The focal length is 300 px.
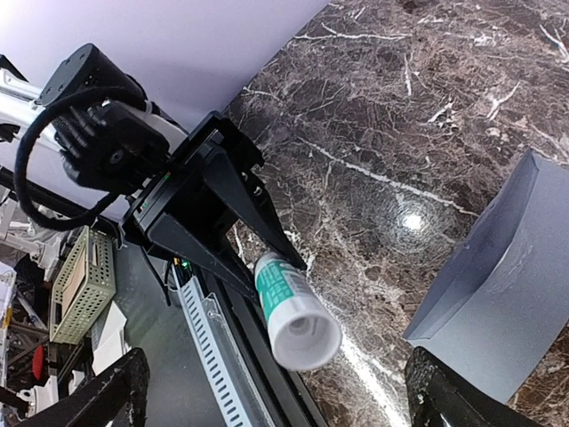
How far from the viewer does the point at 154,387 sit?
0.421m

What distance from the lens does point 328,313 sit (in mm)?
96

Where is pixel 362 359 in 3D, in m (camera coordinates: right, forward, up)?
(0.082, 0.262, -0.139)

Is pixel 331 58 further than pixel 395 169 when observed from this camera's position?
Yes

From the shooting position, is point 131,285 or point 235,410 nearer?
point 235,410

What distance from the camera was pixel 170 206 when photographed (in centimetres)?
17.1

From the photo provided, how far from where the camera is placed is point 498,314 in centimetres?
19.9

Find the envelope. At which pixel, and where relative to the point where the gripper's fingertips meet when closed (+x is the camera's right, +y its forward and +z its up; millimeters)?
(507, 294), offset (193, 106, -16)

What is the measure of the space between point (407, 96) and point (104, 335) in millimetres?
748

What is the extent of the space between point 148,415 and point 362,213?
0.462 metres

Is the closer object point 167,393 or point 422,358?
point 422,358

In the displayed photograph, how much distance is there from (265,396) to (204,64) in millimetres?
610

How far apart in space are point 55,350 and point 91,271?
118.58 inches

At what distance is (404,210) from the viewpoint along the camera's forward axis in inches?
11.74

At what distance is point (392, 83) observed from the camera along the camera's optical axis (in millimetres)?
372

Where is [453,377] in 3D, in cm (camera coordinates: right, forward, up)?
(5.1, 6.8, -4.7)

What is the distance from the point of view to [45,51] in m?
0.420

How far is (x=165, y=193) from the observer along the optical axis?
0.173 meters
